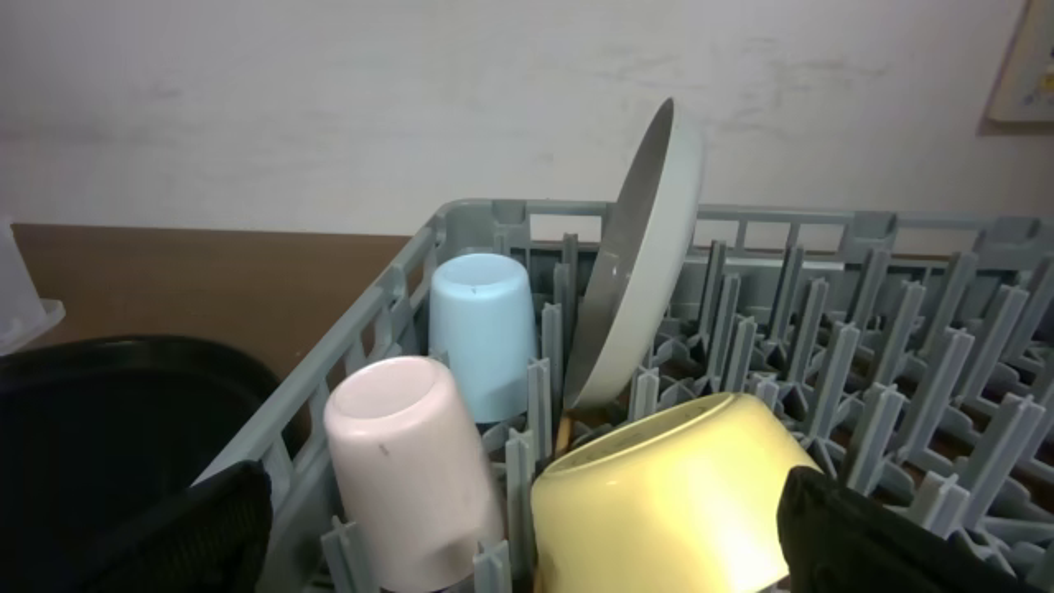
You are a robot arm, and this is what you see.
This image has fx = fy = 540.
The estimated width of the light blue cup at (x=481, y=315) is 6.1 centimetres.
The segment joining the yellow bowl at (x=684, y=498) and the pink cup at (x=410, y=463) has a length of 10.5 centimetres.
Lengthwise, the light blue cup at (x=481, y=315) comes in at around 10.2 centimetres.
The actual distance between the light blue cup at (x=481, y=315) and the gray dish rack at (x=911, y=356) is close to 30.9 centimetres.
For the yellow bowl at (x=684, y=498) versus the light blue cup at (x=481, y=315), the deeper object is the light blue cup.
